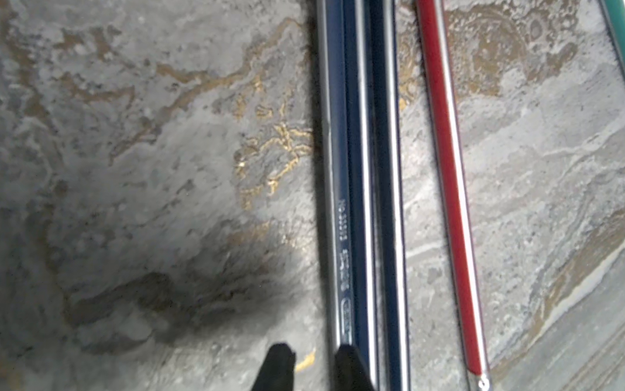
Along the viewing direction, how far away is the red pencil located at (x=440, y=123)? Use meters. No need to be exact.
0.11 meters
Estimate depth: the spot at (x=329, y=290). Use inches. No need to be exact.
5 inches
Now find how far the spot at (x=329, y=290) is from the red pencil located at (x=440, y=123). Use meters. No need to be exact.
0.06 meters
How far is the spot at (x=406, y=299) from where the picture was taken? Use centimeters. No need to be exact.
13 centimeters
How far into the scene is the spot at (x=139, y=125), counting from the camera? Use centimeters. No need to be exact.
10 centimeters
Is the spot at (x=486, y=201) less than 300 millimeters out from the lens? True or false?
true
